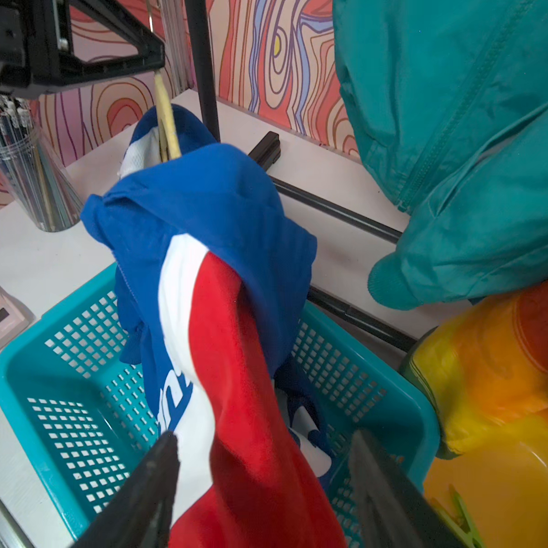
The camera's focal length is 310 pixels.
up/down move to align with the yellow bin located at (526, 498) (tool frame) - Down: 25.8 centimeters.
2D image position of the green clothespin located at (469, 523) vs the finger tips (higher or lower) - Lower.
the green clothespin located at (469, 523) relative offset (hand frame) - Right: 20.6 centimeters, down: 25.8 centimeters and forward: 11.0 centimeters.
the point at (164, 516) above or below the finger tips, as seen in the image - Below.
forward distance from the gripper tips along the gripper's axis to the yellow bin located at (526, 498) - 13.2 centimeters.
